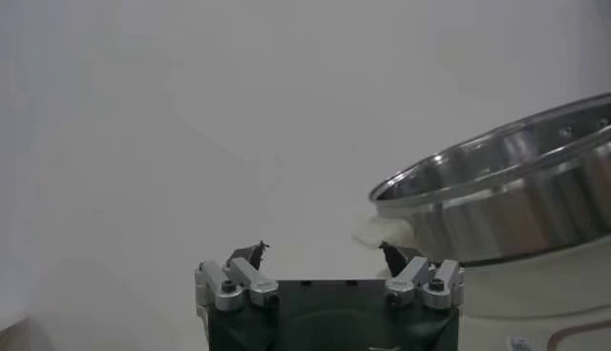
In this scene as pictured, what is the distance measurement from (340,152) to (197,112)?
299 millimetres

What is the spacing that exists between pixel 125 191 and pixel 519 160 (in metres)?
0.645

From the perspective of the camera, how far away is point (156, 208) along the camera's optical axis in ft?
1.941

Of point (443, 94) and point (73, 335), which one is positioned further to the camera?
point (443, 94)

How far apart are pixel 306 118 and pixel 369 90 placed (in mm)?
158

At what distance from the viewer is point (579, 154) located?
239mm

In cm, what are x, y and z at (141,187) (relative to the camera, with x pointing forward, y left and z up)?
(58.7, 31.1, -2.0)

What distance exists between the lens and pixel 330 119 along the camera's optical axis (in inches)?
26.18

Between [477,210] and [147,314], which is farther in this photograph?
[147,314]

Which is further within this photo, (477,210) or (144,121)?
(144,121)

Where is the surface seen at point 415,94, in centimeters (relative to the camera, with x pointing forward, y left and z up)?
(70.2, -24.4, 18.4)

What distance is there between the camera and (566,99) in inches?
30.27

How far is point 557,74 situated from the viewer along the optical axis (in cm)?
77.0

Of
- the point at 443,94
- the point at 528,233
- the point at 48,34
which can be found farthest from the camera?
the point at 443,94

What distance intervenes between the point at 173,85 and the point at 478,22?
2.308 feet

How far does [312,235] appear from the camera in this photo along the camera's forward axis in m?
0.653

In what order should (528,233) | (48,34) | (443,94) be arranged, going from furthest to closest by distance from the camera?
(443,94), (48,34), (528,233)

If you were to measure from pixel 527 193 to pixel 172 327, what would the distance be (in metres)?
0.626

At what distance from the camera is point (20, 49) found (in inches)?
21.65

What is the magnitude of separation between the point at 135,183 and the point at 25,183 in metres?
0.180

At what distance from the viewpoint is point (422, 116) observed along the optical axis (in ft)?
2.307

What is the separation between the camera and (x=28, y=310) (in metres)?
0.551

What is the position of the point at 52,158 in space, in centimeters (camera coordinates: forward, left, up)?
(55.8, 45.7, 3.2)
